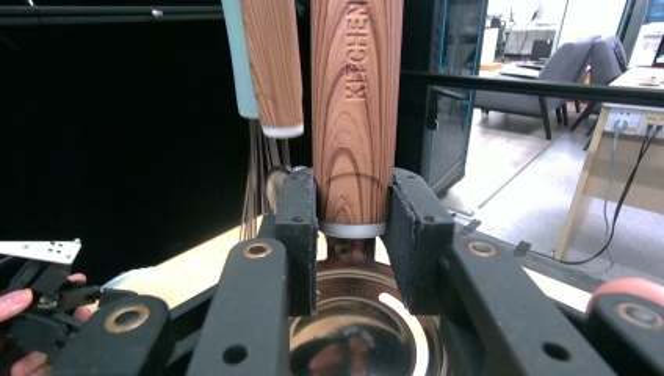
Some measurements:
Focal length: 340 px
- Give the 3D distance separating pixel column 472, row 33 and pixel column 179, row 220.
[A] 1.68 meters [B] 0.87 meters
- A
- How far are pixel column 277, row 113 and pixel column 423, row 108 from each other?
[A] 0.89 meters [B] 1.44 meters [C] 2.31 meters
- B
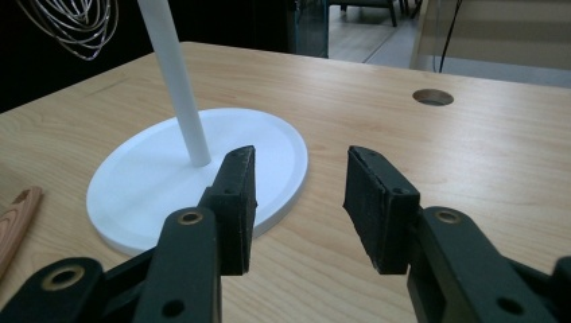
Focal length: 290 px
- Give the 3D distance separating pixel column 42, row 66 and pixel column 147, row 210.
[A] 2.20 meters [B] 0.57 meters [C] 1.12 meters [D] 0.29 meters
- C
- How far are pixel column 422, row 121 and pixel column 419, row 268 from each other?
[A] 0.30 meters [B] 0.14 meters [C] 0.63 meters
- A
